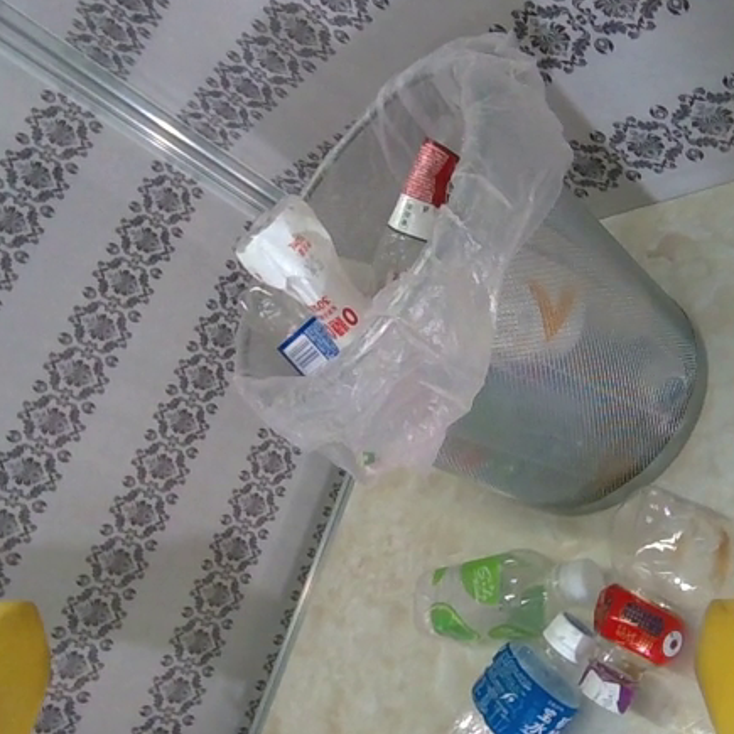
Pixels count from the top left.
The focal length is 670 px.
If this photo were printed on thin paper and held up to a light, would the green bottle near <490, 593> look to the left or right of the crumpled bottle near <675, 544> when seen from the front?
Left.
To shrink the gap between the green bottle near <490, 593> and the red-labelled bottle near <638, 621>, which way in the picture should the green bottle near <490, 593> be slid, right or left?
Right.
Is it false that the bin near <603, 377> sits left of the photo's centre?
Yes.
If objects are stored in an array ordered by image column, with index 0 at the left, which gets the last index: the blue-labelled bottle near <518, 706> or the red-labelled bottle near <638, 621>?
The red-labelled bottle.
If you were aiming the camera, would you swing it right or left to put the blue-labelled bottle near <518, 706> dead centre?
Right.
